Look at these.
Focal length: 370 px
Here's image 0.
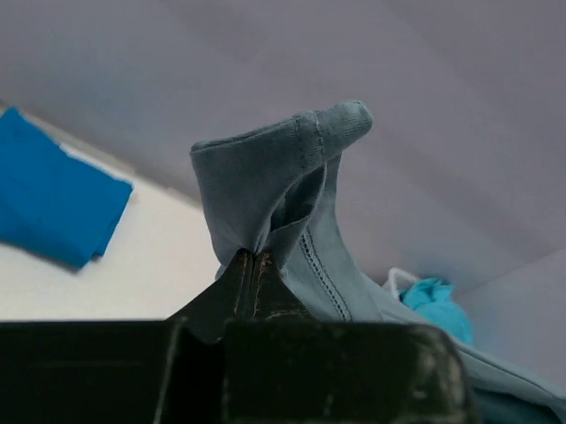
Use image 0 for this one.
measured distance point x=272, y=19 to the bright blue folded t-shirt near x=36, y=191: 446mm
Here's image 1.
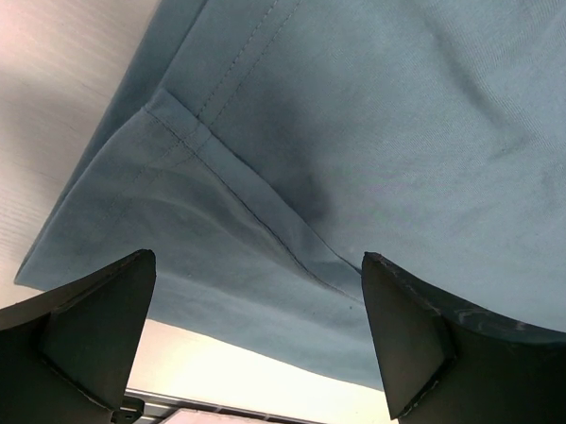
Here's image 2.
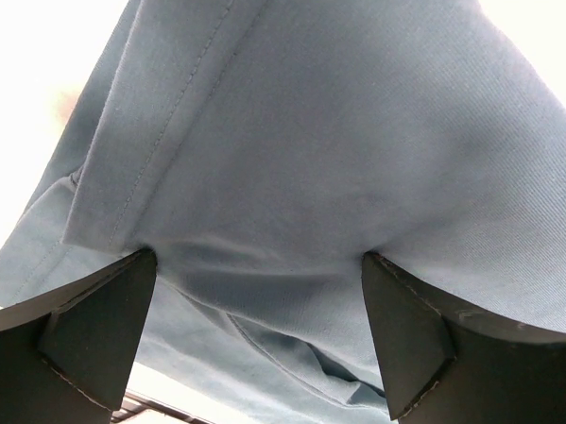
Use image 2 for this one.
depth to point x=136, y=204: 125mm
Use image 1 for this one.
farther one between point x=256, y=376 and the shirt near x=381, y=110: Point x=256, y=376
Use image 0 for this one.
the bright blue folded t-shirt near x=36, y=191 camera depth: 557mm
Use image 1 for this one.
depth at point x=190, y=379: 279mm
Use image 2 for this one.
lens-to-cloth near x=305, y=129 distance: 107mm
